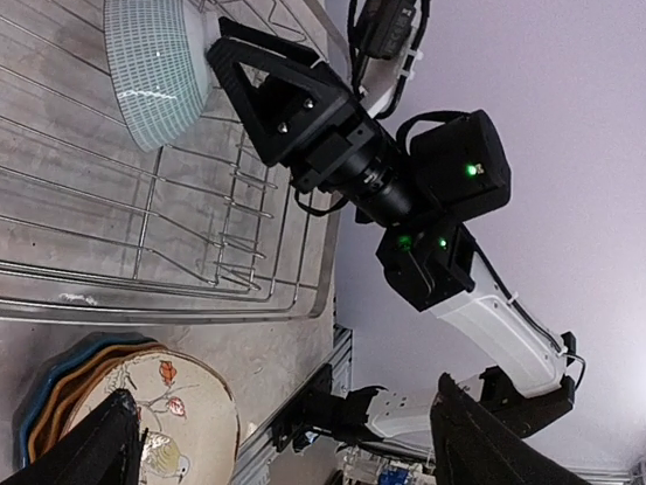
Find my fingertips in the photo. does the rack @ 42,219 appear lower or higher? The rack @ 42,219 is higher in the photo.
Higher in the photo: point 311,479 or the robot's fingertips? The robot's fingertips are higher in the photo.
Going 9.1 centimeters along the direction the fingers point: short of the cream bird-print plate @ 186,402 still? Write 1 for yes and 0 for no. 1
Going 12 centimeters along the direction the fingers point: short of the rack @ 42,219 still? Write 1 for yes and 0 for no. 1
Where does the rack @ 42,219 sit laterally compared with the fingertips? It's 17.4 centimeters to the left.
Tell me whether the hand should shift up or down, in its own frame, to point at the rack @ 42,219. In the end effector's frame, pointing straight at the rack @ 42,219 requires the gripper to move down.
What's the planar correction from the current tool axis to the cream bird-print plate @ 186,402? It's 8.3 centimeters to the left and 21.5 centimeters down in the gripper's frame.
